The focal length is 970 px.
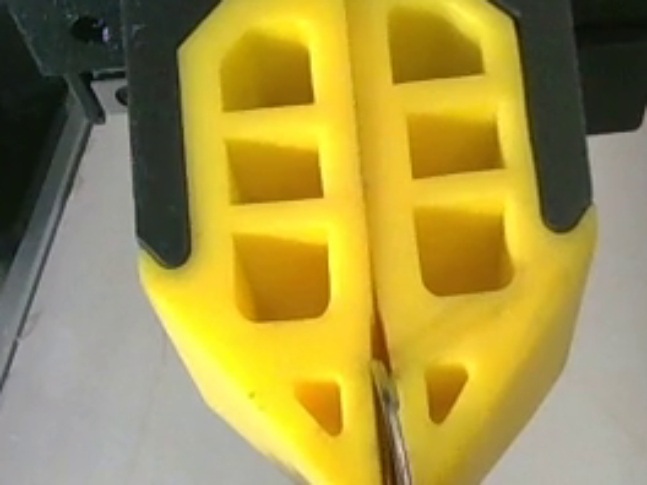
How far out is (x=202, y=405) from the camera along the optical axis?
13.94 inches

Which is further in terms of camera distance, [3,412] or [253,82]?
[3,412]

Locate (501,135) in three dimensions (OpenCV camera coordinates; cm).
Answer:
(2.0, -1.2, 10.6)

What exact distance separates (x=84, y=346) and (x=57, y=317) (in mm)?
19

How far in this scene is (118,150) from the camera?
1.421 ft

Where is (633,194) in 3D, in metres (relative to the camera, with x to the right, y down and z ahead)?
(0.134, -0.021, 0.408)

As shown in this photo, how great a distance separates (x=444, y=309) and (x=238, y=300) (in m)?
0.02

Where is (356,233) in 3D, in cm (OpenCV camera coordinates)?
(0.4, -0.1, 10.4)

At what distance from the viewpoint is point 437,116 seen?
107 millimetres

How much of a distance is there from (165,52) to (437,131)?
0.03 m

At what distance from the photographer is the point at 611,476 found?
1.082ft

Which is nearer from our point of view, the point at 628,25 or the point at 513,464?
the point at 628,25

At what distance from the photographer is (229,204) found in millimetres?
106

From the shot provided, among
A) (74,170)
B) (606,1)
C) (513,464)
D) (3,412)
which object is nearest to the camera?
(606,1)

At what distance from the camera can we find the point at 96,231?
40.6 cm

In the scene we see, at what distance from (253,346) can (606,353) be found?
0.28 meters

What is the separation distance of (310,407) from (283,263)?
0.053ft

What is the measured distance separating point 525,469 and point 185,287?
0.25 meters

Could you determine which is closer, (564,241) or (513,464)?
(564,241)

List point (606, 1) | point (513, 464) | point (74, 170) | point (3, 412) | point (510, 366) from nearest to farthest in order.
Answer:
point (510, 366) < point (606, 1) < point (513, 464) < point (3, 412) < point (74, 170)

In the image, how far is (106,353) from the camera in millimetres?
369

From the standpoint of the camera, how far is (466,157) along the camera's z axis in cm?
11.0

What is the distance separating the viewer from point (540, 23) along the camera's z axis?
0.11 m
